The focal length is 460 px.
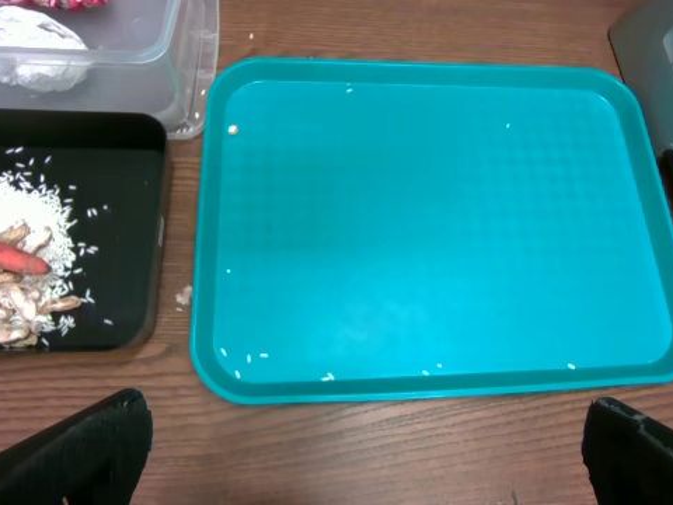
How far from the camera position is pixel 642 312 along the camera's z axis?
1.219 ft

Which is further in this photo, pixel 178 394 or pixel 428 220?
pixel 428 220

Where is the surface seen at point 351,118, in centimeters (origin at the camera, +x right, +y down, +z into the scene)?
(1.4, -12.3, 42.0)

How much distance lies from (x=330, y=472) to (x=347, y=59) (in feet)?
1.200

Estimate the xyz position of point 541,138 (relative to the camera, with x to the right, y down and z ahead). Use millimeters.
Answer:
(197, -109, 422)

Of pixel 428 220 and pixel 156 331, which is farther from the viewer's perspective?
pixel 428 220

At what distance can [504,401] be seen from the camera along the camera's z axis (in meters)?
0.348

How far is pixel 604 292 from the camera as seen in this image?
0.376 m

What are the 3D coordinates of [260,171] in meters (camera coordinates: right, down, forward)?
(-0.065, -0.069, 0.399)

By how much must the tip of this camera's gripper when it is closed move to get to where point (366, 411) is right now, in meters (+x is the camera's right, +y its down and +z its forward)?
(0.017, 0.086, 0.248)

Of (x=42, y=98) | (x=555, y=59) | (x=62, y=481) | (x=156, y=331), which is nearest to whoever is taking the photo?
(x=62, y=481)

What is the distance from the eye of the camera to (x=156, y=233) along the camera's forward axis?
0.353 meters

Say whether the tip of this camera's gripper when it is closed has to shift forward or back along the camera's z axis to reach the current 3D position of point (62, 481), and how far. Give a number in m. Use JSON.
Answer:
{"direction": "back", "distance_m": 0.023}

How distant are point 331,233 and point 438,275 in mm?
96

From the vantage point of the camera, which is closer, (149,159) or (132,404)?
(132,404)

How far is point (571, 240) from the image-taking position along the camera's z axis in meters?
0.390

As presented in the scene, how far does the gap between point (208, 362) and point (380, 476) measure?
15.1cm

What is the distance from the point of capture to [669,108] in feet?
1.310

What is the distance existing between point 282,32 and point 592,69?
309mm

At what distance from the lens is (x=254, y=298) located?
365 millimetres

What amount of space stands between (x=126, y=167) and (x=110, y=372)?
0.168 meters

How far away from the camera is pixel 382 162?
407mm

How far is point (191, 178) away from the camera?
39.9cm

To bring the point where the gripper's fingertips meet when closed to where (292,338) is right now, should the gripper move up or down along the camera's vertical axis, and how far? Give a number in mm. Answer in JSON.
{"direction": "down", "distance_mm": 33}

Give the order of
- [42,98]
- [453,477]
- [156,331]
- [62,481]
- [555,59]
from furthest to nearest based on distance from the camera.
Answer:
[555,59], [42,98], [156,331], [453,477], [62,481]

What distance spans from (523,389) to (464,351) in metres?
0.052

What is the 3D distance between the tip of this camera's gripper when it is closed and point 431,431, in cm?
27.3
